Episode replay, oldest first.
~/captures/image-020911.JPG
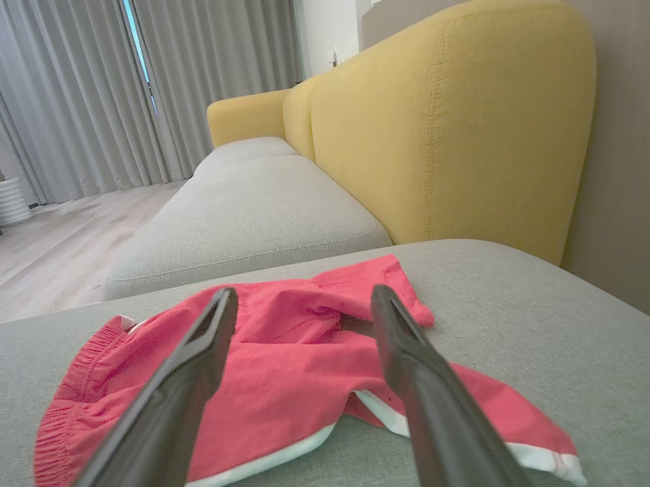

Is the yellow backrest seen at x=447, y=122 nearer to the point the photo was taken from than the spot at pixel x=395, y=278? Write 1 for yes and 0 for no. 0
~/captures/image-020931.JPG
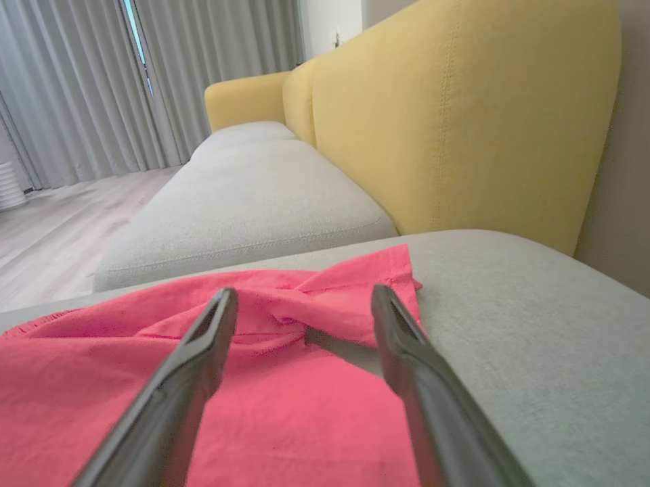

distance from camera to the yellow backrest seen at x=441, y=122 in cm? The yellow backrest seen at x=441, y=122 sits 51 cm from the camera.
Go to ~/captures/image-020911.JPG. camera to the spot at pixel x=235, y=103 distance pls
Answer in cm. The estimated depth of the spot at pixel x=235, y=103 from the camera is 260 cm.
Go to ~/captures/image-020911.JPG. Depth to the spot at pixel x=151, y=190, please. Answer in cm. Relative to the camera, the spot at pixel x=151, y=190 sits at a depth of 308 cm.
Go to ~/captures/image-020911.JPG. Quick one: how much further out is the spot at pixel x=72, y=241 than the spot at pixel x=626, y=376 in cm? The depth of the spot at pixel x=72, y=241 exceeds that of the spot at pixel x=626, y=376 by 169 cm.
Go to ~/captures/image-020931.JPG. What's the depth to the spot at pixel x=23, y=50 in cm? The depth of the spot at pixel x=23, y=50 is 276 cm.
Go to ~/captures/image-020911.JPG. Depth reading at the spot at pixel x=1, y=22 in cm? Along the camera's viewing axis, the spot at pixel x=1, y=22 is 269 cm out.
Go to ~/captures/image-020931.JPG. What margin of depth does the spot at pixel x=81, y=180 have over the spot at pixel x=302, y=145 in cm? The distance from the camera to the spot at pixel x=81, y=180 exceeds that to the spot at pixel x=302, y=145 by 192 cm.
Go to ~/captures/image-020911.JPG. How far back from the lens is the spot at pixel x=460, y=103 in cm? The distance from the camera to the spot at pixel x=460, y=103 is 52 cm.
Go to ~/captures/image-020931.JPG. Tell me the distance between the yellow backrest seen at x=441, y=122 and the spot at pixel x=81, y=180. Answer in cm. Straight-line distance, the yellow backrest seen at x=441, y=122 to the spot at pixel x=81, y=180: 381 cm.
